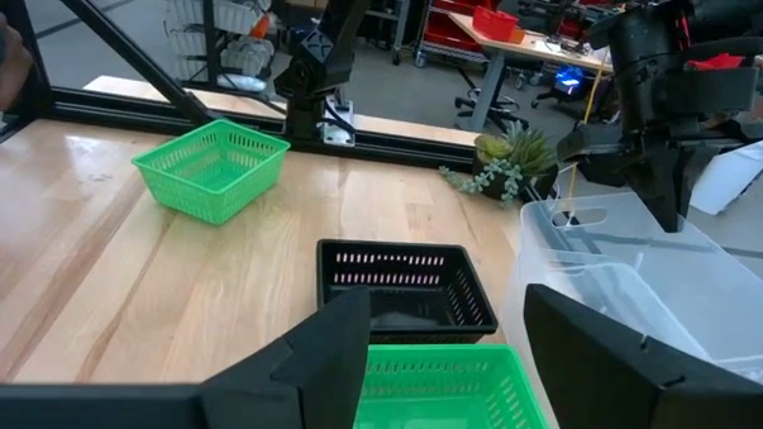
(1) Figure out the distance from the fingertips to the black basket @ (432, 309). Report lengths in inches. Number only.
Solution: 12.9
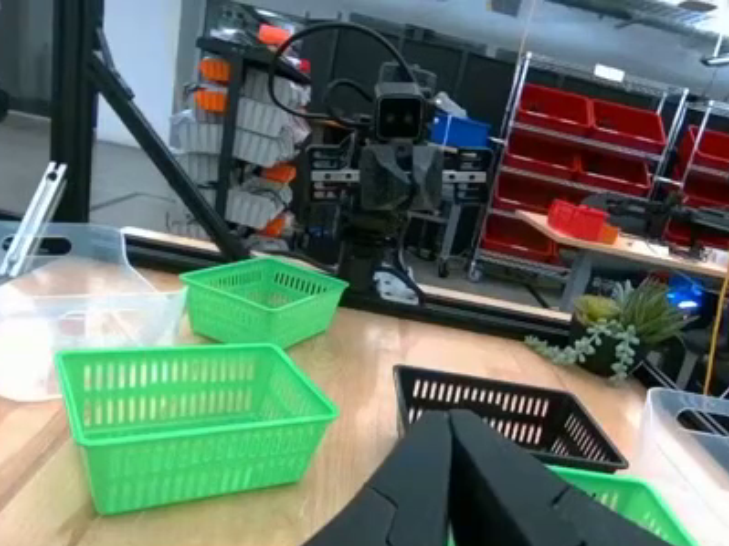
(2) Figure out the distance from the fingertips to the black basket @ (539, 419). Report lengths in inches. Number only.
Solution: 15.7
